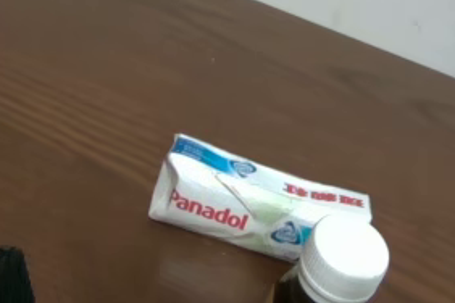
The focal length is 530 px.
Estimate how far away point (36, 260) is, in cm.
27.2
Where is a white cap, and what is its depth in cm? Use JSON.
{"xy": [344, 261], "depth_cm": 18.3}
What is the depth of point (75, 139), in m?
0.357
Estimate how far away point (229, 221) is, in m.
0.305
